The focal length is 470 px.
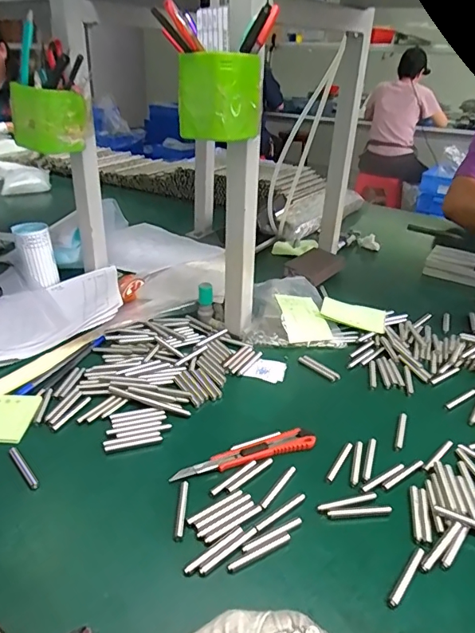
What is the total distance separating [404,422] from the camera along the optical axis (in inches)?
20.93

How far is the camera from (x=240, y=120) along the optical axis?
491mm

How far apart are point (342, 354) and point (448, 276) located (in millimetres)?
388

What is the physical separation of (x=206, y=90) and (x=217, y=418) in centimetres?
35.3

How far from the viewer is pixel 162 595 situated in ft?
1.162

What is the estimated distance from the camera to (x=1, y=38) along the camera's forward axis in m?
2.362

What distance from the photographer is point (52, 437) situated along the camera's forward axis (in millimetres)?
503

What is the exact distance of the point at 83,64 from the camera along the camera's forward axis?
2.061 feet

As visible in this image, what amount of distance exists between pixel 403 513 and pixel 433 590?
0.068m

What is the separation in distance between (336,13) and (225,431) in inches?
26.11

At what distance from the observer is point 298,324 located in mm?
687

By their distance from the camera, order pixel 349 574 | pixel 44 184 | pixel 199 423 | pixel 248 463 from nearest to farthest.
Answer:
pixel 349 574, pixel 248 463, pixel 199 423, pixel 44 184

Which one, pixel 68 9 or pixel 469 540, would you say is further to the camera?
pixel 68 9

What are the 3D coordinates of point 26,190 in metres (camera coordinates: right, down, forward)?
(-0.633, -0.377, 1.399)

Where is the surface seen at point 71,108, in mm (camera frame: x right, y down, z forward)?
(-236, -295, 662)

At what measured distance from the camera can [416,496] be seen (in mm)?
439

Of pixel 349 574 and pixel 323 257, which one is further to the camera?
pixel 323 257

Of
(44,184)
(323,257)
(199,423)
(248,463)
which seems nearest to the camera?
(248,463)

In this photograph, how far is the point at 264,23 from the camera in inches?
18.59

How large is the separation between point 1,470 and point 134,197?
1.178m

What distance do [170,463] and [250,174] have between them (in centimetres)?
35.8

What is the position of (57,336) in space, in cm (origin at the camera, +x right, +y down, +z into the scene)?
(-25.1, 2.7, 65.1)

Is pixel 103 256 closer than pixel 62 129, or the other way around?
pixel 62 129
